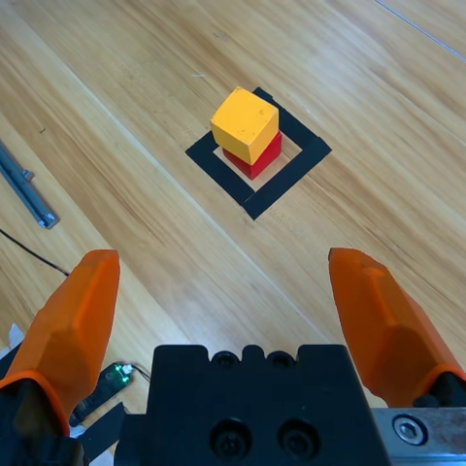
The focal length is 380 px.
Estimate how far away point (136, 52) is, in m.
0.43
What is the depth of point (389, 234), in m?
0.34
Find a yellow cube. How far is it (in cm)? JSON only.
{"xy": [245, 123], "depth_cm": 30.0}
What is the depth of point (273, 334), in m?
0.34
